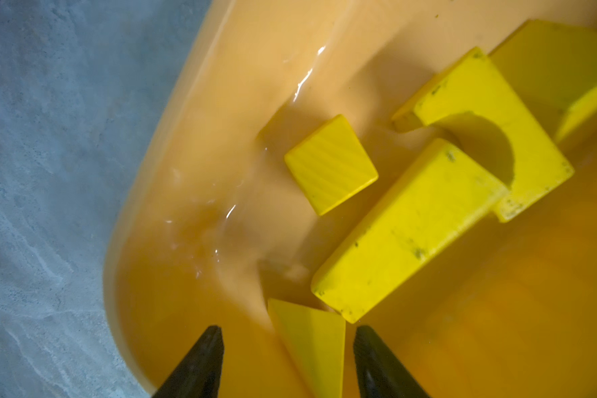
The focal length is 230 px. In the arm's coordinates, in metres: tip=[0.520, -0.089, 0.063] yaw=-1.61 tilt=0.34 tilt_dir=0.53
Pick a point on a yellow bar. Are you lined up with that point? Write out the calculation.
Yellow bar: pixel (405, 227)
Going straight down, the gripper lands at: (302, 278)
Error right in the picture: about 0.050 m
Error up in the picture: about 0.039 m
Picture right, in the arm's axes = (cos(yaw), sin(yaw)) = (cos(-1.61), sin(-1.61)) = (-0.039, -0.999)
Picture up, in the arm's axes = (-sin(yaw), cos(yaw)) = (0.999, -0.039)
Move = error right * picture right + error up * picture up = 0.050 * (-0.039, -0.999) + 0.039 * (0.999, -0.039) = (0.037, -0.051) m
Goal = tip + move = (0.520, -0.089) + (0.037, -0.051) = (0.557, -0.140) m
Distance to move = sqrt(0.037^2 + (-0.051)^2) = 0.063 m
Lined up (within 0.02 m)? 0.063 >= 0.02, so no
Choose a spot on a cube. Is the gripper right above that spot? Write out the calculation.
Cube: pixel (330, 163)
Going straight down, the gripper lands at: (302, 278)
Error right in the picture: about 0.015 m
Error up in the picture: about 0.066 m
Picture right, in the arm's axes = (cos(yaw), sin(yaw)) = (cos(-1.61), sin(-1.61)) = (-0.039, -0.999)
Picture up, in the arm's axes = (-sin(yaw), cos(yaw)) = (0.999, -0.039)
Move = error right * picture right + error up * picture up = 0.015 * (-0.039, -0.999) + 0.066 * (0.999, -0.039) = (0.065, -0.018) m
Goal = tip + move = (0.520, -0.089) + (0.065, -0.018) = (0.585, -0.107) m
Distance to move = sqrt(0.065^2 + (-0.018)^2) = 0.067 m
Lined up (within 0.02 m)? 0.067 >= 0.02, so no
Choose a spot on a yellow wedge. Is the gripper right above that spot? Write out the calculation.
Yellow wedge: pixel (313, 353)
Going straight down, the gripper lands at: (302, 278)
Error right in the picture: about 0.010 m
Error up in the picture: about -0.022 m
Picture right, in the arm's axes = (cos(yaw), sin(yaw)) = (cos(-1.61), sin(-1.61)) = (-0.039, -0.999)
Picture up, in the arm's axes = (-sin(yaw), cos(yaw)) = (0.999, -0.039)
Move = error right * picture right + error up * picture up = 0.010 * (-0.039, -0.999) + (-0.022) * (0.999, -0.039) = (-0.022, -0.009) m
Goal = tip + move = (0.520, -0.089) + (-0.022, -0.009) = (0.498, -0.098) m
Distance to move = sqrt((-0.022)^2 + (-0.009)^2) = 0.024 m
Lined up (within 0.02 m)? 0.024 >= 0.02, so no
